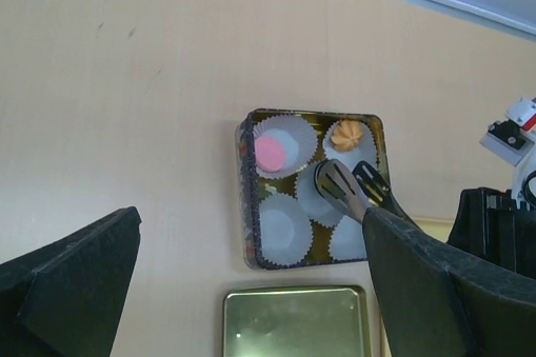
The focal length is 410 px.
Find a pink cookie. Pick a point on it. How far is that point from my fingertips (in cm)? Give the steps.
Where the fingertips would meet: pixel (251, 215), depth: about 14.9 cm
Pink cookie: pixel (270, 153), depth: about 46.9 cm
Ahead = object depth - fingertip depth = 46.9 - 14.9 = 32.0 cm
Right of the fingertips: about 0.9 cm
Down from the fingertips: about -3.5 cm
Distance = sqrt(ahead^2 + right^2 + down^2) = sqrt(32.0^2 + 0.9^2 + (-3.5)^2) = 32.2 cm
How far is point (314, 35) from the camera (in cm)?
55.4
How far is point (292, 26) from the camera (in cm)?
54.4
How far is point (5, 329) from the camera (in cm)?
7.5
